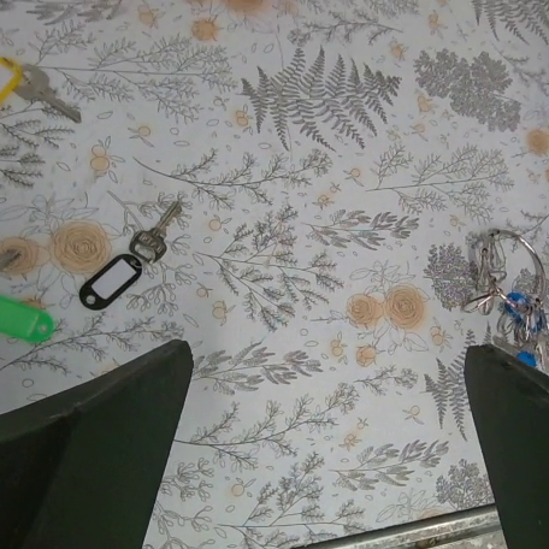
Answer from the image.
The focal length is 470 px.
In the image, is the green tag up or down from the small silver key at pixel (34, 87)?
down
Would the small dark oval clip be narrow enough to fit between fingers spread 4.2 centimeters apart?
yes
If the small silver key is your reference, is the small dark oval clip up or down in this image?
down
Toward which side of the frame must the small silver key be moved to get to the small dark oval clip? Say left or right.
right
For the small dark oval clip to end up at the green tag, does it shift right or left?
left
